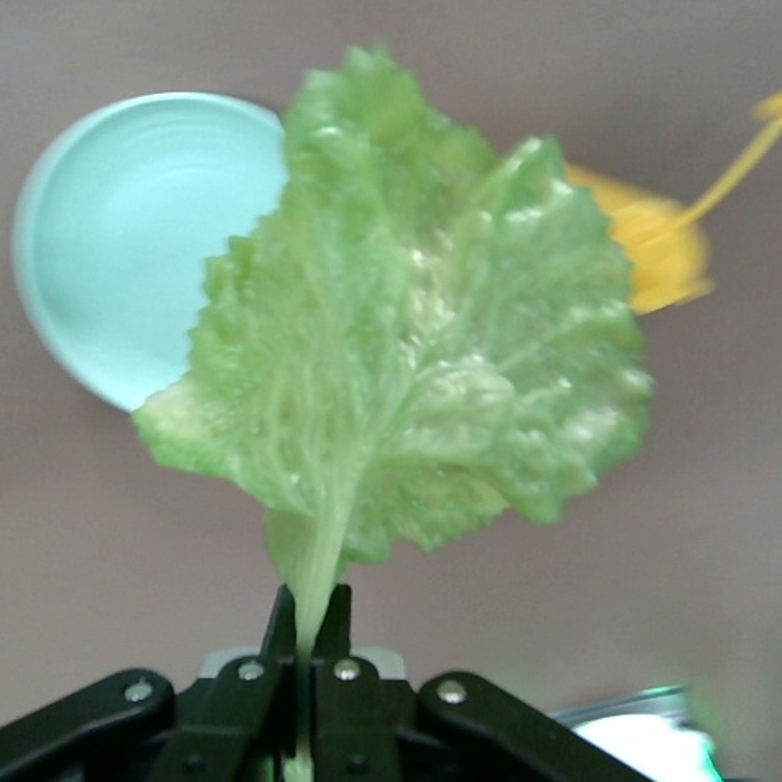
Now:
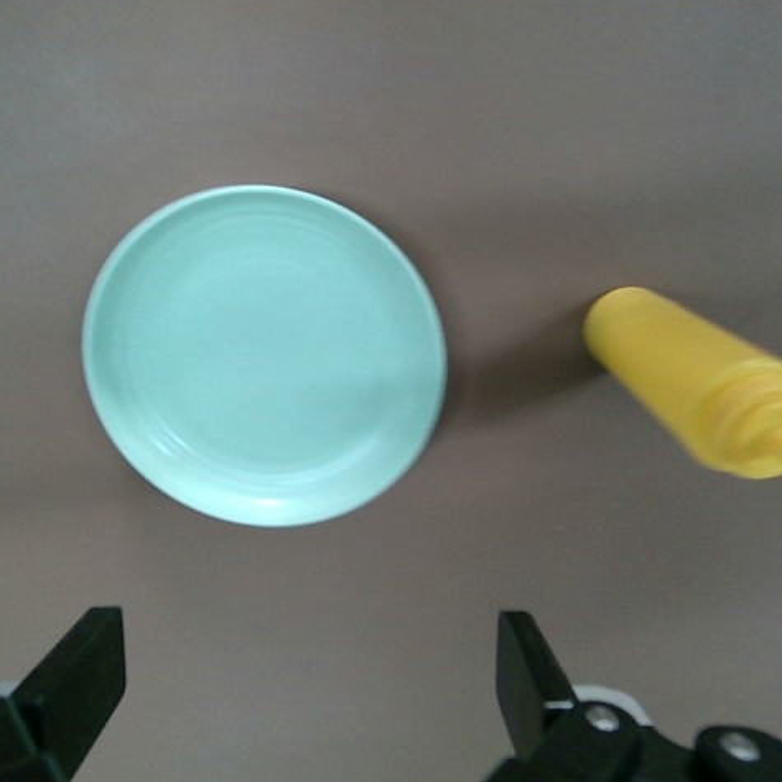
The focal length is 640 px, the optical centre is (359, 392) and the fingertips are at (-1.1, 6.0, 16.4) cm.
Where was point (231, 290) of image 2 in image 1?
[159, 201]
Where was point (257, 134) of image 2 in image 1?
[159, 42]
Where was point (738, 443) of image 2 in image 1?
[627, 281]
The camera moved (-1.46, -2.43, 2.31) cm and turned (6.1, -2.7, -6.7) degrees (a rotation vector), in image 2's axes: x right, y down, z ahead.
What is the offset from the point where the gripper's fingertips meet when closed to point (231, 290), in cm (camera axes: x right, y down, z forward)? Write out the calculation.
Match in image 1: (159, 201)
Lens distortion: small, but there's too little parallax to triangulate reliably
Depth by eye ≈ 35.9 cm
Right of the camera = (x - centre x) × depth / focal length = (231 - 359) × 35.9 / 640 = -7.2 cm
Down from the camera = (y - centre y) × depth / focal length = (290 - 392) × 35.9 / 640 = -5.7 cm
From the fingertips = (right, down, depth) - fingertips = (-7.2, -5.7, 35.9) - (-1.1, 6.0, 16.4) = (-6.1, -11.7, 19.5) cm
Would closing now pinch that exact spot? no
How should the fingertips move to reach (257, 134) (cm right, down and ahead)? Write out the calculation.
Match in image 1: (159, 42)
Lens distortion: small, but there's too little parallax to triangulate reliably
Depth by eye ≈ 33.5 cm
Right of the camera ≈ -5.4 cm
Down from the camera ≈ -13.7 cm
From the fingertips = (right, down, depth) - fingertips = (-5.4, -13.7, 33.5) - (-1.1, 6.0, 16.4) = (-4.3, -19.7, 17.1) cm
Would closing now pinch that exact spot? no
